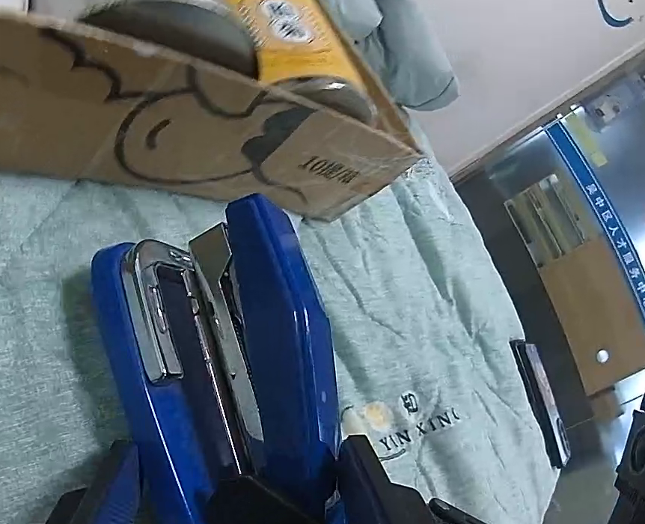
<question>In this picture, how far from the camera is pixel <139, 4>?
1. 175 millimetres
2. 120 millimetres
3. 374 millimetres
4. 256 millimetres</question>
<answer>2</answer>
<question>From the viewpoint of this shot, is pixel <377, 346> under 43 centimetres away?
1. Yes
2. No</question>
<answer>1</answer>
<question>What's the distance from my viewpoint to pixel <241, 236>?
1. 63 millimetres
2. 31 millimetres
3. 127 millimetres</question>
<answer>3</answer>
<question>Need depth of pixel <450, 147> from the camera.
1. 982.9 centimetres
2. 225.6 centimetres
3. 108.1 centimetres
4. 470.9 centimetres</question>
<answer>2</answer>
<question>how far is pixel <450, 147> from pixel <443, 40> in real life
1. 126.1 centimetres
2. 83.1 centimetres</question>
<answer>2</answer>
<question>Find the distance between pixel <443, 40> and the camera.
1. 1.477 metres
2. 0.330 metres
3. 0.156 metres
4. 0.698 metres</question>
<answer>1</answer>
